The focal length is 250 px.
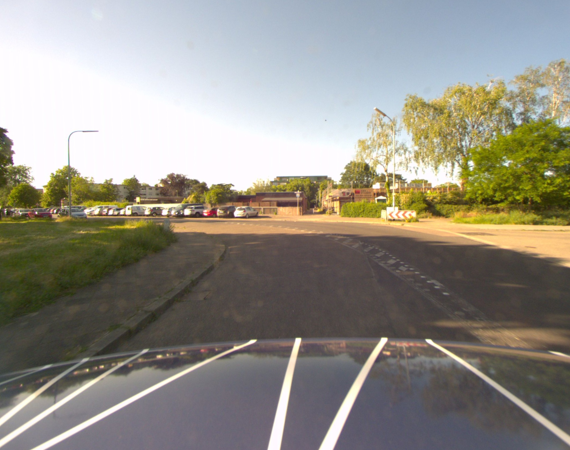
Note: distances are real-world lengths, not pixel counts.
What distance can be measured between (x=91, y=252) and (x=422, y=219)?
20829 mm

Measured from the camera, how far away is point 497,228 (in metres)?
13.8

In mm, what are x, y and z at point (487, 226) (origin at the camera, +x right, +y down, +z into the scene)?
(12446, 84, 14920)

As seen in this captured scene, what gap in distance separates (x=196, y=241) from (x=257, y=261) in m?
5.39

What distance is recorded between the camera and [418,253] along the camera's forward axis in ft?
26.3

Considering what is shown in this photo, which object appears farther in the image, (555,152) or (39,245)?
(555,152)

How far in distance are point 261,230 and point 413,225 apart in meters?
10.4

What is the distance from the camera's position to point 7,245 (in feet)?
31.7

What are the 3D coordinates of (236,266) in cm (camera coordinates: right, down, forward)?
(-135, 117, 747)

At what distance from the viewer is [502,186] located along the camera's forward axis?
14696 millimetres

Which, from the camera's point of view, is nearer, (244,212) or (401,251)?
(401,251)

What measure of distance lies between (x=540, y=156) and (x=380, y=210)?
12944 mm

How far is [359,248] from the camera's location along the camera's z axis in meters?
9.10

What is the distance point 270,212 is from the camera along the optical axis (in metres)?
36.9

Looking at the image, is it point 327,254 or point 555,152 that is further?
point 555,152

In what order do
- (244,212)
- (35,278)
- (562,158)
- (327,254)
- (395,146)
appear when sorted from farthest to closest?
1. (244,212)
2. (395,146)
3. (562,158)
4. (327,254)
5. (35,278)

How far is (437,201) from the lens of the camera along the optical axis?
76.7 ft

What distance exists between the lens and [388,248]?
888 centimetres

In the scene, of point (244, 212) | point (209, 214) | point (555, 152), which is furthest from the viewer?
point (209, 214)

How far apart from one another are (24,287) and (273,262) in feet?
16.6

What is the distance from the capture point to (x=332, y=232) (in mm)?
13887

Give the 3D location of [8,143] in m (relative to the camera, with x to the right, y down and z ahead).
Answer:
(-36.52, -10.88, 35.34)

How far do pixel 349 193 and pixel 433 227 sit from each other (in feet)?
58.6
